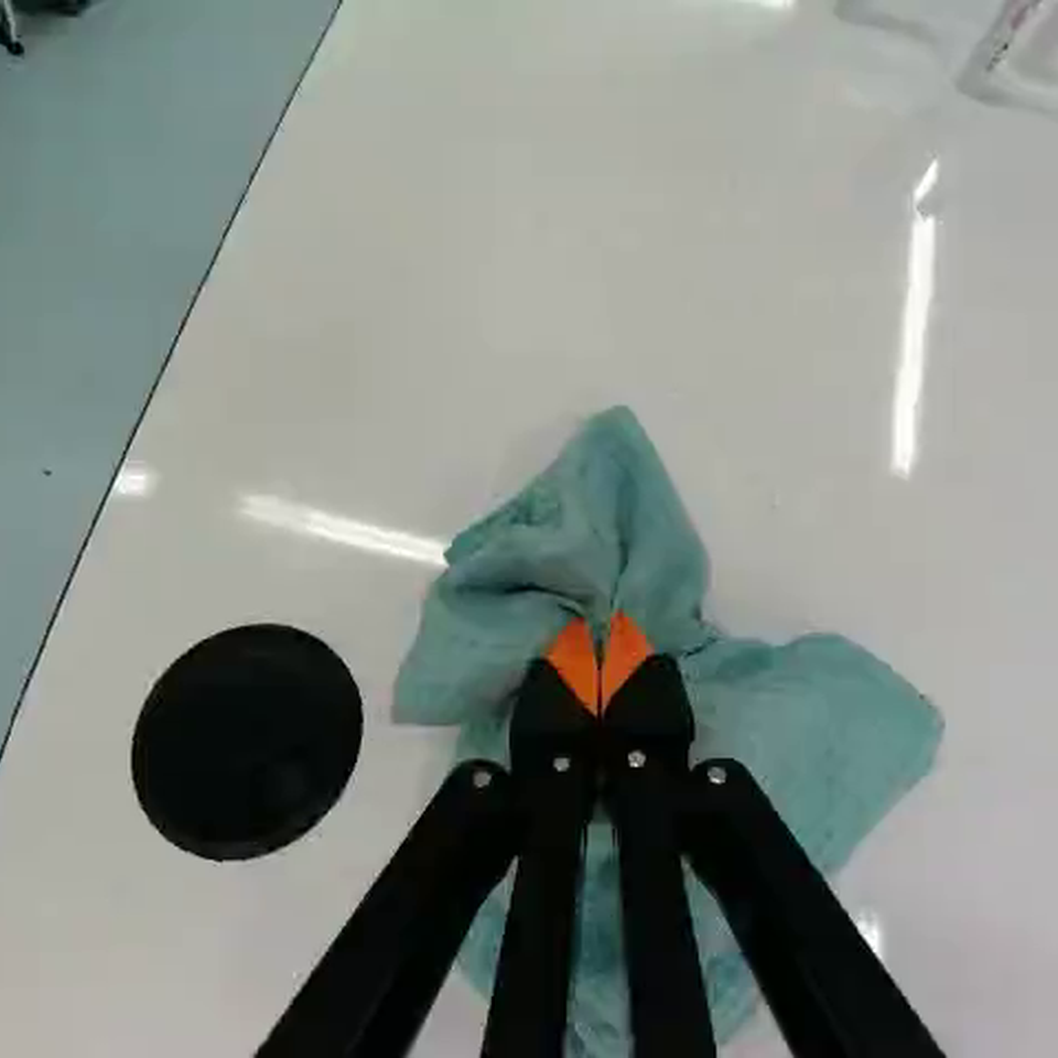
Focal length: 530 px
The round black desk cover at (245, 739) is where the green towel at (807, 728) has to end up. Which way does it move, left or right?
left
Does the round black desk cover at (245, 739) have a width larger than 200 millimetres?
nope
